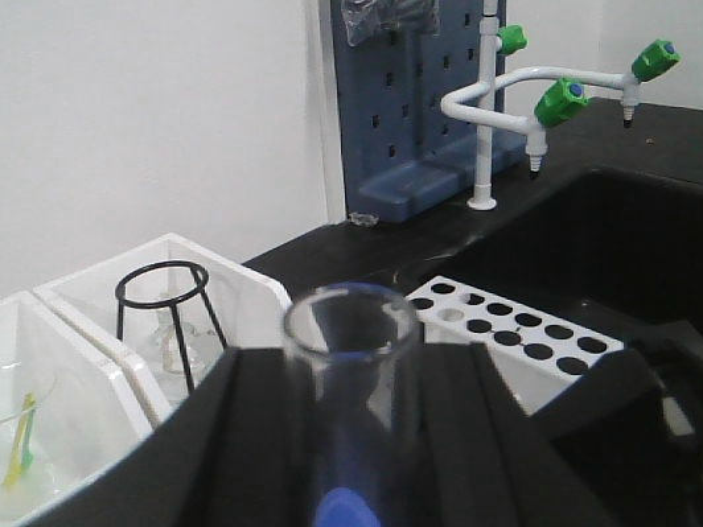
Let me know whether the point at (247,322) is farther from the camera than 0.4 meters. Write 1 for yes and 0 for no.
1
What depth would a depth sensor at the camera report for the point at (537,217)? Report lengths in m. Number only.
1.01
Find the distance between the point at (497,237) and the camera. Report lengths in m. Number only.
0.94
Distance of the point at (83,510) relative to the point at (204,152)? Report lengths in m. Number only.
0.76
